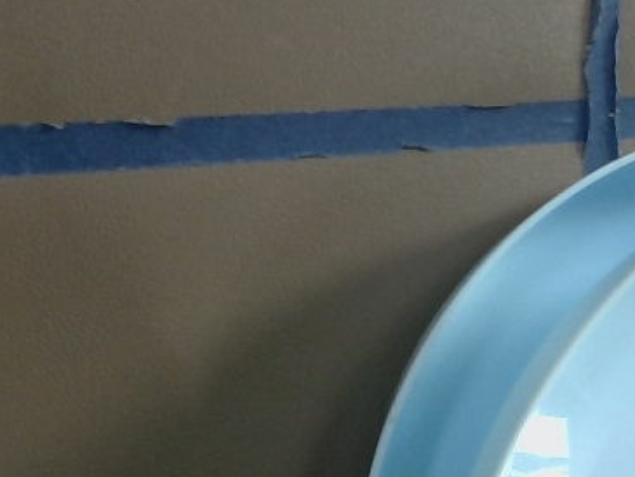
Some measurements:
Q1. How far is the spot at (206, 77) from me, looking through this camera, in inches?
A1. 6.6 in.

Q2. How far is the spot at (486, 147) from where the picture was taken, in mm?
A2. 182 mm.

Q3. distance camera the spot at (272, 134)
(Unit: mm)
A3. 171 mm.

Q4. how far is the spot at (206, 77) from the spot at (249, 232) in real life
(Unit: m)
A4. 0.033 m.

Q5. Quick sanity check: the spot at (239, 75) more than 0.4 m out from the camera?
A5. No.

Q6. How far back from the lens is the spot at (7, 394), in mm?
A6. 167 mm.

